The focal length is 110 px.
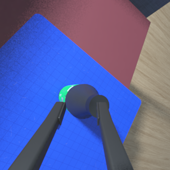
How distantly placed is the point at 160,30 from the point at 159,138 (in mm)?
1694

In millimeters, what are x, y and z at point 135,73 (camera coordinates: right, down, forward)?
(698, -164, 1390)

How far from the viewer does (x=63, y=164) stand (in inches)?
11.90

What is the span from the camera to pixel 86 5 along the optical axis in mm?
339

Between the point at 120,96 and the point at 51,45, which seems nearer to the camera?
the point at 51,45

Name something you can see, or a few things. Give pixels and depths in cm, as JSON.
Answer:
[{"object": "bottle", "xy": [79, 99], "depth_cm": 15.8}]

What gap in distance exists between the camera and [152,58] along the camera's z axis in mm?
1513

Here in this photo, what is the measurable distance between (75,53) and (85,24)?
10.3 centimetres

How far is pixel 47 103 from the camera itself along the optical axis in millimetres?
292

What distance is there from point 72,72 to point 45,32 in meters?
0.13

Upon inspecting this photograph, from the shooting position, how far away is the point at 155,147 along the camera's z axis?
4.871ft

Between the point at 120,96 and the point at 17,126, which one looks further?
the point at 120,96

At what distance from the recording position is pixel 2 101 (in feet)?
0.85

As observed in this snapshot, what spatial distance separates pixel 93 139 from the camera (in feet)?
1.10

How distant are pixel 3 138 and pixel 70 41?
299mm

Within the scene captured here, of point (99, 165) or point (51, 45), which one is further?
point (99, 165)

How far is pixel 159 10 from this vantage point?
1.60 m

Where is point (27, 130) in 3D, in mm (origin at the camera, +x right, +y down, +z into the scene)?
(-143, 115, 275)
